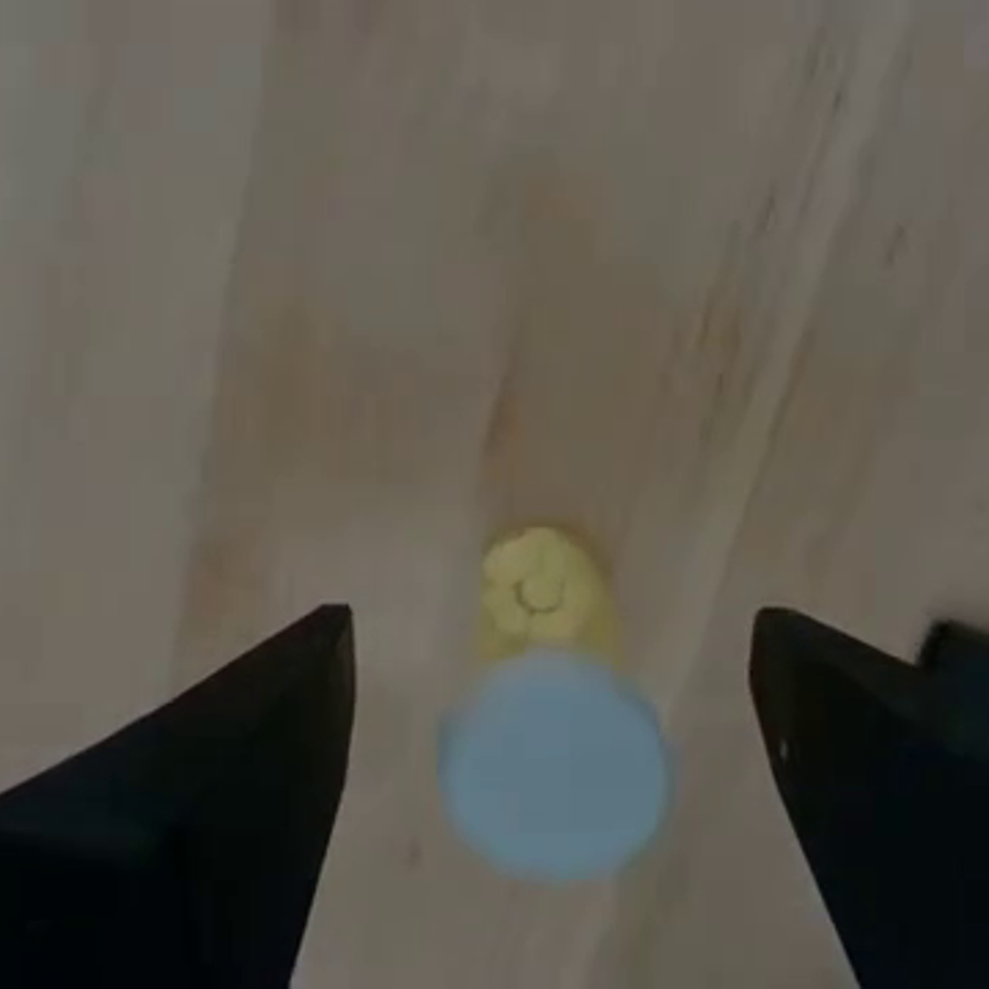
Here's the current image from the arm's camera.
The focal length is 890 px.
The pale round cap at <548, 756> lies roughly 15 mm from the fingertips.
